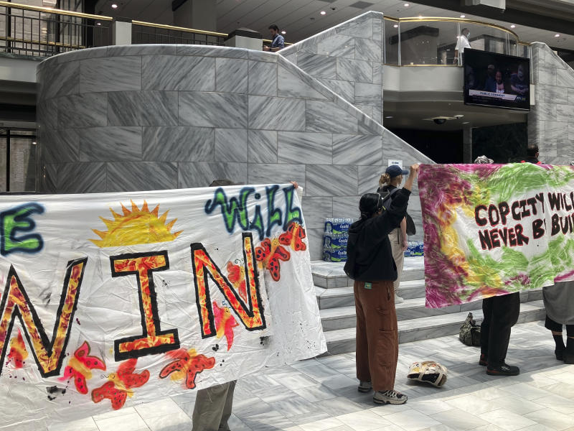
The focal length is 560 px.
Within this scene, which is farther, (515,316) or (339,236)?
(339,236)

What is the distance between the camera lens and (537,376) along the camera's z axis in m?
5.77

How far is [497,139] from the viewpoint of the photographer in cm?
1871

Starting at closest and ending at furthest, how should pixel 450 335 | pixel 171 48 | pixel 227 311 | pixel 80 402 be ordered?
pixel 80 402, pixel 227 311, pixel 450 335, pixel 171 48

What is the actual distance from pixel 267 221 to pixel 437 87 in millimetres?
11299

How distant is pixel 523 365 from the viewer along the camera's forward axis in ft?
20.2

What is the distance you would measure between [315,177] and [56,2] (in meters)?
16.1

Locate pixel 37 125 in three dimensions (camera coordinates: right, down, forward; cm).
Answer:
(-518, -187, 1143)

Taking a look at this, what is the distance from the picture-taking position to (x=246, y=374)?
419 centimetres

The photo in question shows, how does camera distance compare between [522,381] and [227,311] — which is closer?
[227,311]

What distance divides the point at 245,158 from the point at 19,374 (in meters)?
6.78

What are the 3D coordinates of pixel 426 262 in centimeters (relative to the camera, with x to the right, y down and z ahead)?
(138, 46, 558)

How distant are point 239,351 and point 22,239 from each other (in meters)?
1.71

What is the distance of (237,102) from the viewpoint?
32.2 ft

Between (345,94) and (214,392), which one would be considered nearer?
(214,392)

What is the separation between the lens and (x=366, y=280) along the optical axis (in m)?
4.88

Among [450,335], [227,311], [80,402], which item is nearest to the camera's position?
[80,402]

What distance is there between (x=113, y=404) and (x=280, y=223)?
1872mm

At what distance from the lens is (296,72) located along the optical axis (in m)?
10.1

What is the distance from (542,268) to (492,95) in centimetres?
1019

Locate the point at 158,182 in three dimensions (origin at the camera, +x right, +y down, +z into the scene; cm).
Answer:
(-222, -58, 962)

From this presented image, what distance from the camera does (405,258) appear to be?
9989 mm

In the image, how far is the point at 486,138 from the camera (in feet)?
64.0
